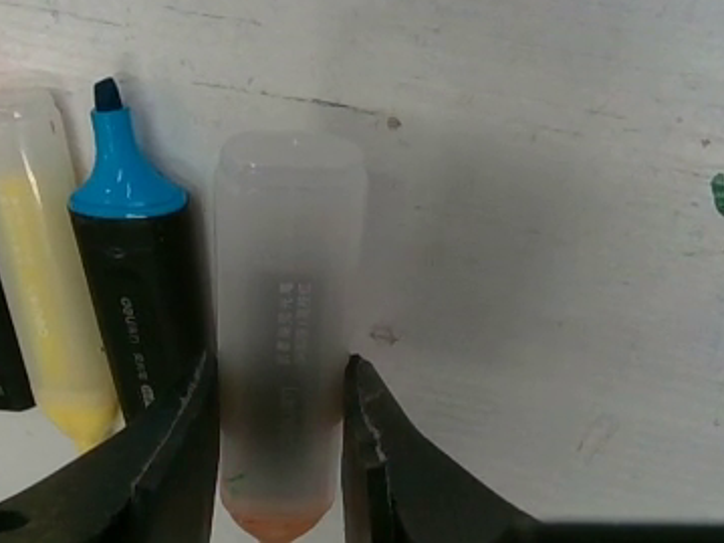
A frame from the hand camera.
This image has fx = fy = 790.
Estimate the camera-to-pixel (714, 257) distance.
I'd estimate 0.152 m.
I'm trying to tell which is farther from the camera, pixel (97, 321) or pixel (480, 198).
Pixel (97, 321), it's more distant.
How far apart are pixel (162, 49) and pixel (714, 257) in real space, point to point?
Close to 0.116 m.
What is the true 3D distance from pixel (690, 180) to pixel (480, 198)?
It comes to 0.038 m.
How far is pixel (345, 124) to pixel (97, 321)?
Roughly 0.078 m.
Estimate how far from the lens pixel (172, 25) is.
Its depth is about 0.158 m.
